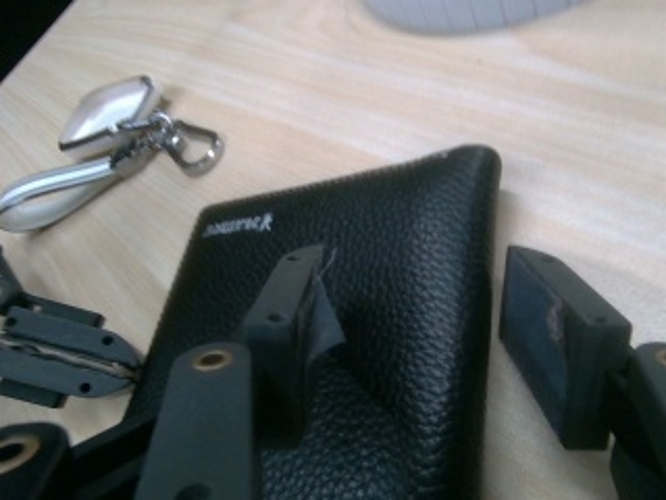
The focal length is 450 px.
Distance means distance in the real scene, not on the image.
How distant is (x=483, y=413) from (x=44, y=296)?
0.213m

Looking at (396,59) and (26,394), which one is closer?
(26,394)

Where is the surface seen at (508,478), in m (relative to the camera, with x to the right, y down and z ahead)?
(0.038, 0.050, 0.095)

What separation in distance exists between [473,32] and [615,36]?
0.159 ft

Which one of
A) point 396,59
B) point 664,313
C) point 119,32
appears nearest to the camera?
point 664,313

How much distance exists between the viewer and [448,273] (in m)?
0.107

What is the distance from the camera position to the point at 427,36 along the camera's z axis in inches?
6.77

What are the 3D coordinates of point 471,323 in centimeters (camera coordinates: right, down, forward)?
(2.7, 1.5, 8.7)

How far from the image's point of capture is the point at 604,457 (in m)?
0.080

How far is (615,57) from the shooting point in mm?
126

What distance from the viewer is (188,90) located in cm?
24.9

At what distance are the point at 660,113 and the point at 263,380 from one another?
119 mm

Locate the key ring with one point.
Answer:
[111, 146]

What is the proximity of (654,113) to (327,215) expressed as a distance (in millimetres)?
92

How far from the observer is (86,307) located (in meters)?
0.205

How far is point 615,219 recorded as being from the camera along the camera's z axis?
0.349ft

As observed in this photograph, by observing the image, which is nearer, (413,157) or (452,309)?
(452,309)

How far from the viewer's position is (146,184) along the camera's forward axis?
22.7 cm
